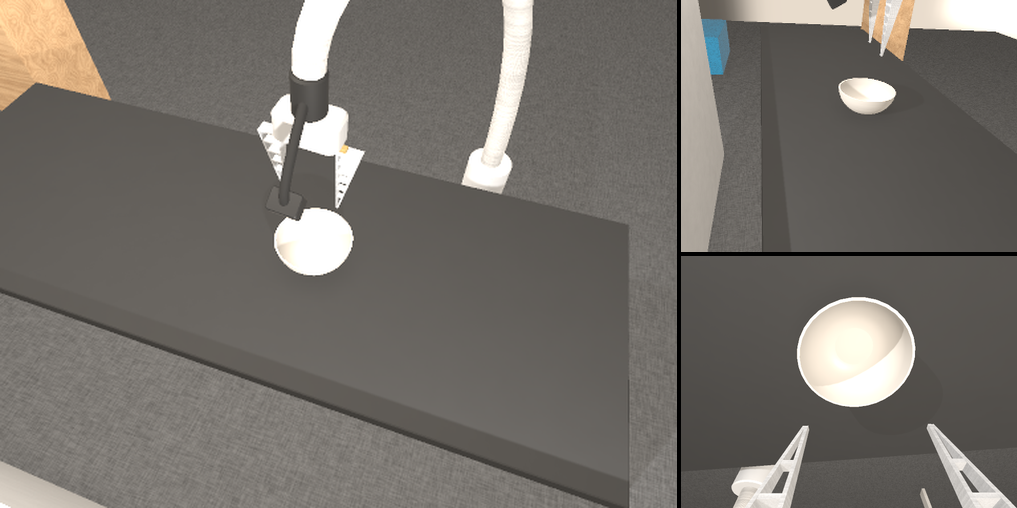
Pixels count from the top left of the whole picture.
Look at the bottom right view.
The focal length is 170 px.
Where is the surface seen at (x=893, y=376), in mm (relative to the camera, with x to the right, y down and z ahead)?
(62, -7, 240)

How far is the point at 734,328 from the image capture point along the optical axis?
0.767ft

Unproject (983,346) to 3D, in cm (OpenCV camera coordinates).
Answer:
(20.4, -5.4, 25.9)

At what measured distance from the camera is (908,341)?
0.663ft

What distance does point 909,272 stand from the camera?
0.676 ft

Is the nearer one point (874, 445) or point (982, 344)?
point (982, 344)

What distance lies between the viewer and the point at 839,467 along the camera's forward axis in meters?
1.687

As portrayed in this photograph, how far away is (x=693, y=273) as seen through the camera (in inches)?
7.85

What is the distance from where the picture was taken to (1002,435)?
0.368 m

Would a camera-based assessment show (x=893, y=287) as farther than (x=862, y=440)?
No

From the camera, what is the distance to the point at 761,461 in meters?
0.389

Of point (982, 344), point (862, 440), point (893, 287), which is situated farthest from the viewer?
point (862, 440)

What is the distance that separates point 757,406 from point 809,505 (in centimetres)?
232.0

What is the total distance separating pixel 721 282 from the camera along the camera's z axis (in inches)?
8.07

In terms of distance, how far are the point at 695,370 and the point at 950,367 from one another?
0.402 meters

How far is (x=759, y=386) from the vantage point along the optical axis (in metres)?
0.283

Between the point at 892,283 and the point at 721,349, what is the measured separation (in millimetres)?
253

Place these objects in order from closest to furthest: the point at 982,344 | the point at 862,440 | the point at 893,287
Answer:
the point at 893,287, the point at 982,344, the point at 862,440

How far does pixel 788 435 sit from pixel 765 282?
26.9 cm

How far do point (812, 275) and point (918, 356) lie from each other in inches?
7.29

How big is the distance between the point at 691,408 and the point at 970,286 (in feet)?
1.552

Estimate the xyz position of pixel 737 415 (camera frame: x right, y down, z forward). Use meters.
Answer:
(-0.205, 0.061, 0.315)

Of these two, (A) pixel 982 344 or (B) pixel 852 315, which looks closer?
(B) pixel 852 315
